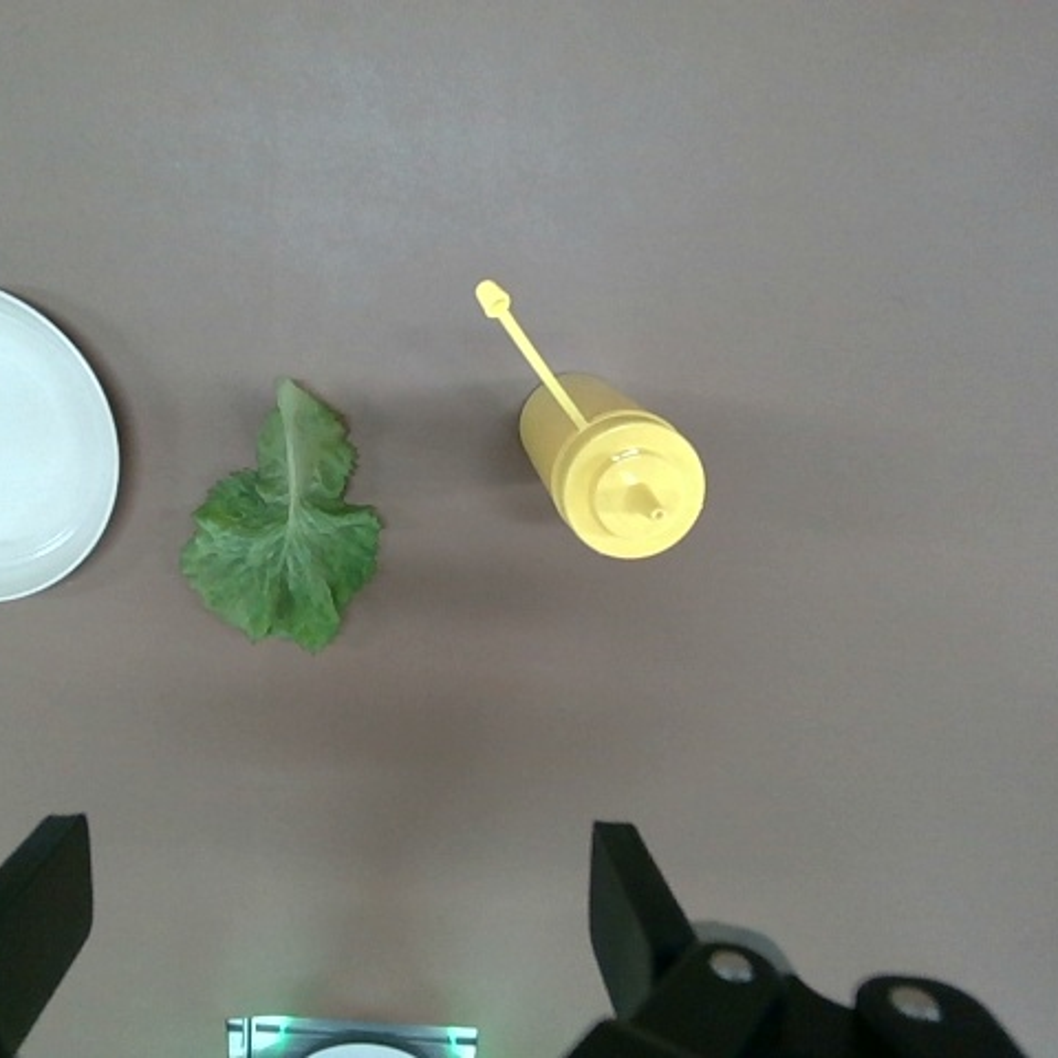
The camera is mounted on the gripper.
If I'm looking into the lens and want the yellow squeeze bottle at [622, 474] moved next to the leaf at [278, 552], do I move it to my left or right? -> right
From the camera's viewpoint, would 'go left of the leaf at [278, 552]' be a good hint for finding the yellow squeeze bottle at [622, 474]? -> no
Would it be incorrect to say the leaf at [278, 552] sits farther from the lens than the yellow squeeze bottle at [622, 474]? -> no
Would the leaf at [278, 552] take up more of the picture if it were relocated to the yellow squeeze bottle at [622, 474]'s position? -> yes
